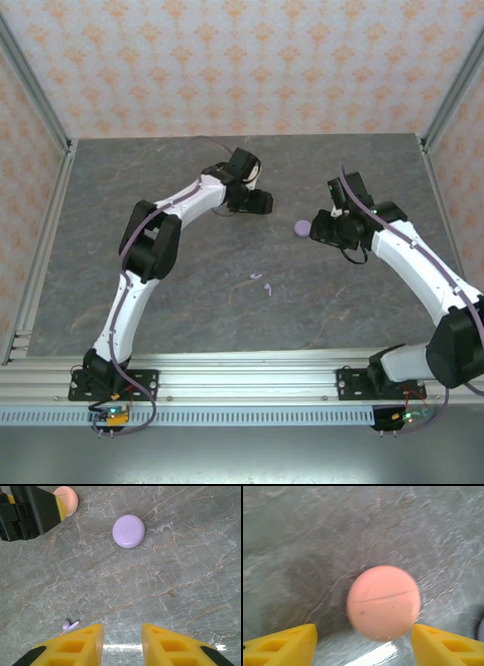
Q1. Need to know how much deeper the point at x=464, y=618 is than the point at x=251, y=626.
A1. 5.3 cm

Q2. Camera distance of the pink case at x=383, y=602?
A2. 8.7 cm

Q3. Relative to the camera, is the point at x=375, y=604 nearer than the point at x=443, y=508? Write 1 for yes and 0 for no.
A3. 1

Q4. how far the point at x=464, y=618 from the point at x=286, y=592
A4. 15.3 cm

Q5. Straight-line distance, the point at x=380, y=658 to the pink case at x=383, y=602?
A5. 5.3 cm

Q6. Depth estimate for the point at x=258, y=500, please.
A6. 8.3 cm

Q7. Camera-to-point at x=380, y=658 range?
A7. 11.1 cm

